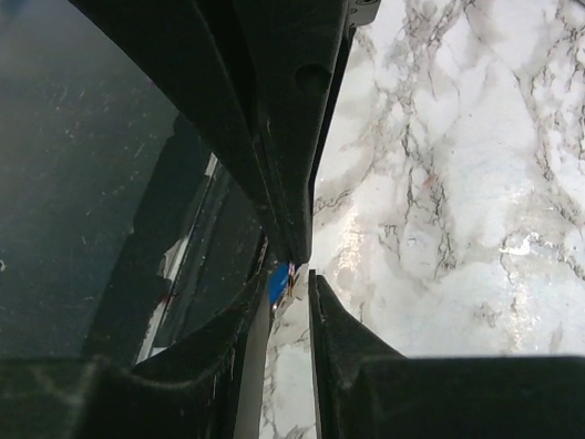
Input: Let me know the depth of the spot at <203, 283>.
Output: 13.6 in
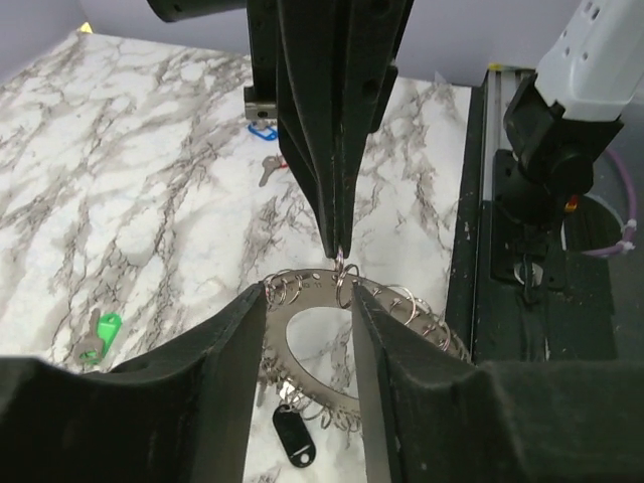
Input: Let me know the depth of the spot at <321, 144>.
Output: 7.0 in
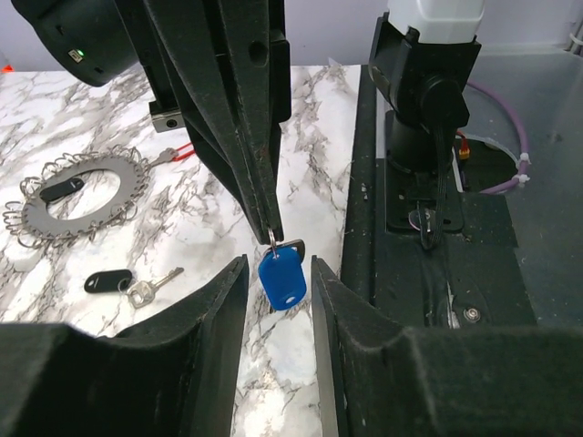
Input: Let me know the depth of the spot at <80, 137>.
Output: 19.9 in
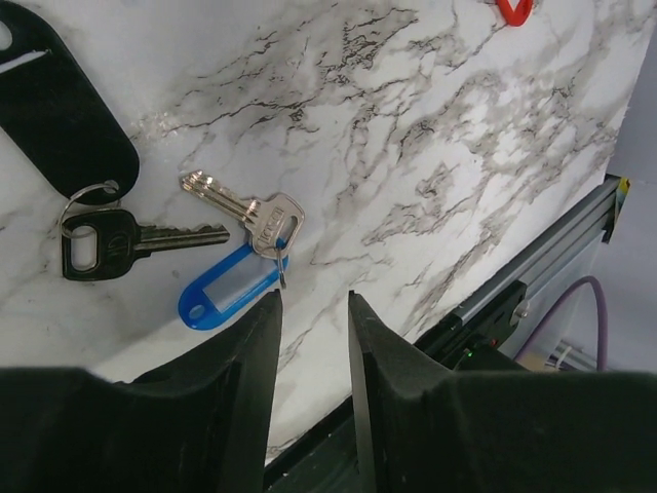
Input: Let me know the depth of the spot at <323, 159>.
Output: 6.3 in
